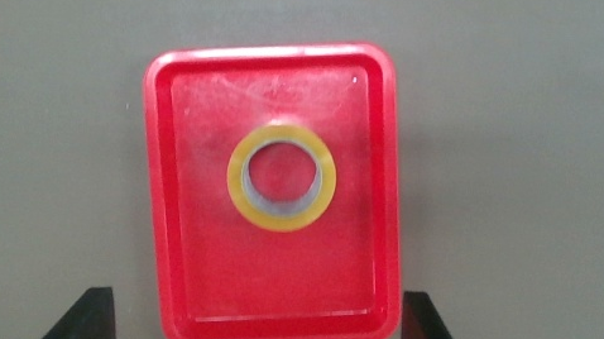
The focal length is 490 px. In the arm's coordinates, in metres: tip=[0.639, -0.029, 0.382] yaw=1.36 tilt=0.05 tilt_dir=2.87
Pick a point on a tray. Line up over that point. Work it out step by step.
Tray: pixel (191, 287)
Going straight down, the gripper lands at: (281, 156)
Error right in the image ≈ -0.106 m
Error up in the image ≈ -0.150 m
Image right, in the arm's axes = (cos(yaw), sin(yaw)) = (cos(1.36), sin(1.36)) = (0.209, 0.978)
Image up, in the arm's axes = (-sin(yaw), cos(yaw)) = (-0.978, 0.209)
Move = error right · image right + error up · image up = -0.106 · (0.209, 0.978) + (-0.150) · (-0.978, 0.209) = (0.125, -0.135) m
Goal = tip + move = (0.639, -0.029) + (0.125, -0.135) = (0.764, -0.164) m
Distance to move = √(0.125² + (-0.135)²) = 0.184 m
Lined up already (within 0.02 m)? 0.184 ≥ 0.02, so no
